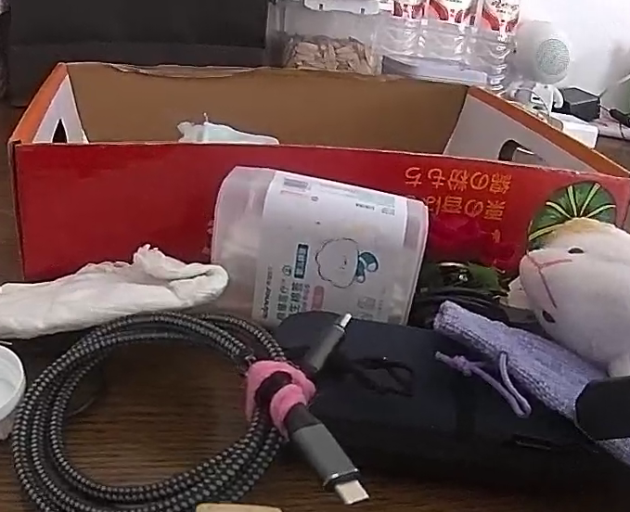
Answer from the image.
Give me the range from the camera to the spot at pixel (401, 426). 21.0 cm
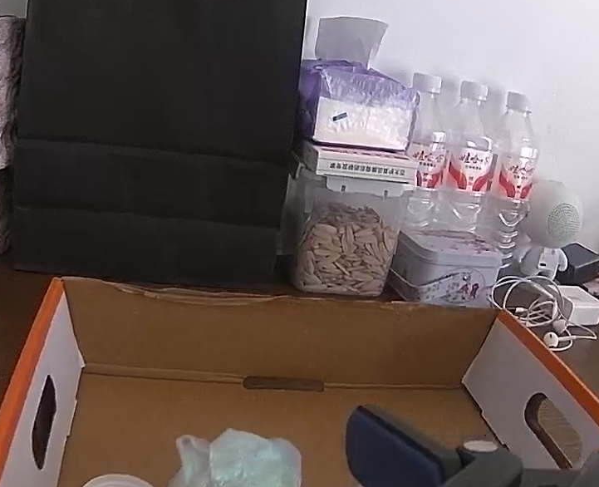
Give me the range from the camera to the spot at pixel (492, 101). 69.3 cm
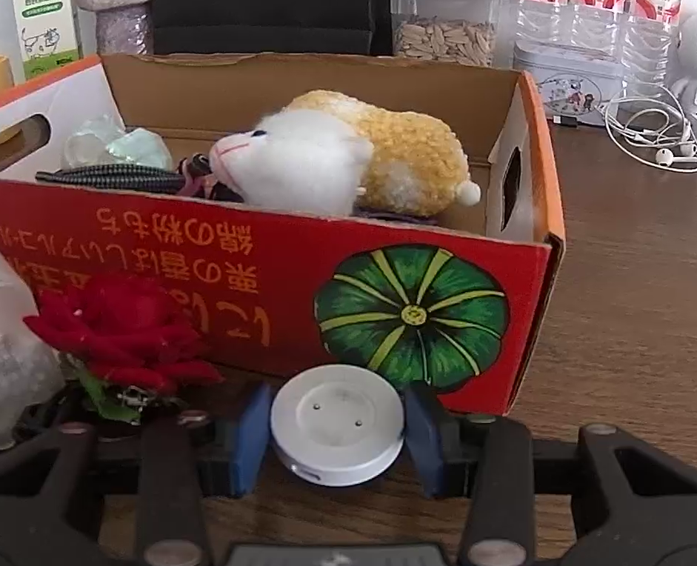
Give me the range from the camera to the spot at pixel (119, 121). 40.8 cm
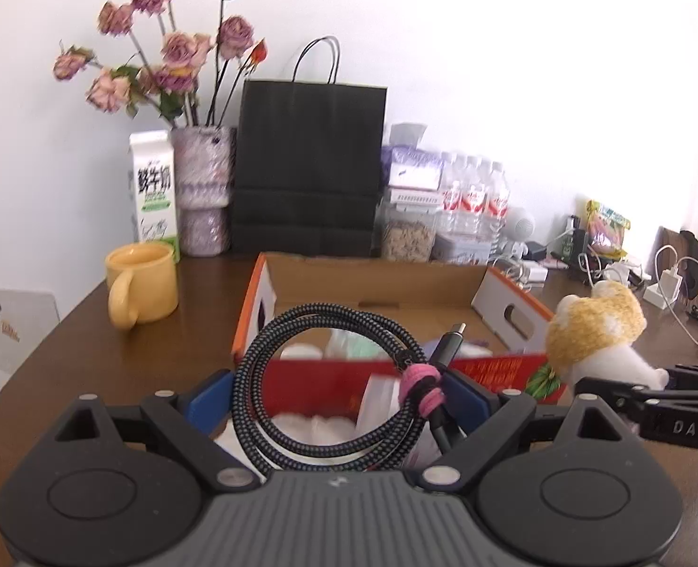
Give me the range from the camera to the spot at pixel (492, 483). 5.4 cm
